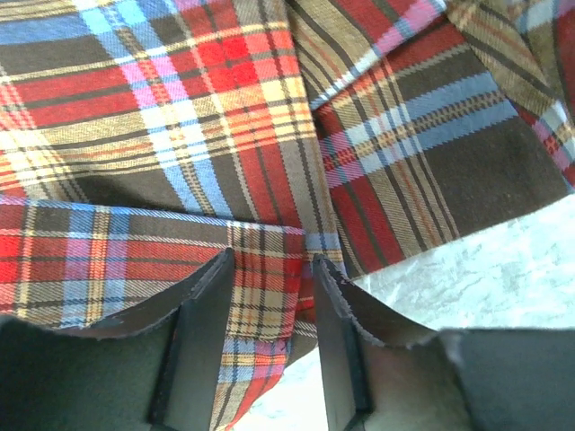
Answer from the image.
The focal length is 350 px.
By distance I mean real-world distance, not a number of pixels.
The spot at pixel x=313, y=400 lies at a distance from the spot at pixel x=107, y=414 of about 18 cm.
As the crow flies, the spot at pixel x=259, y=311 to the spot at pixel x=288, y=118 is 8 cm.
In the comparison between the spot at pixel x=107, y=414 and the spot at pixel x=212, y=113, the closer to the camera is the spot at pixel x=107, y=414.
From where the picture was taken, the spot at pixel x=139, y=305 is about 9 cm away.
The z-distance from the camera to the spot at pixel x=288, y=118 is 13 cm.
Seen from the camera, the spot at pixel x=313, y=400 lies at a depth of 21 cm.
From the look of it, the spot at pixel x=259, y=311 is 16 cm from the camera.
